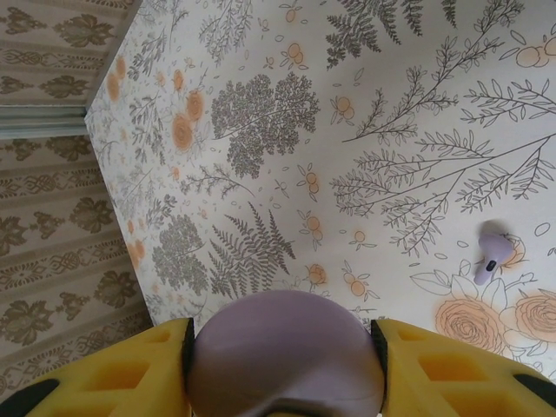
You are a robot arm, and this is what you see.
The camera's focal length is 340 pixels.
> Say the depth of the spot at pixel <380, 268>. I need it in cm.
Around 24.2 cm.
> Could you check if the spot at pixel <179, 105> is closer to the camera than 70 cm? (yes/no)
Yes.
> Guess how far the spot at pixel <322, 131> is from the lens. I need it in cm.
Around 25.2 cm.
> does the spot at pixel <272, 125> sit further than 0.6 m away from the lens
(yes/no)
No.
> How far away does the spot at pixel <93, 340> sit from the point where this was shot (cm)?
Around 56.6 cm.
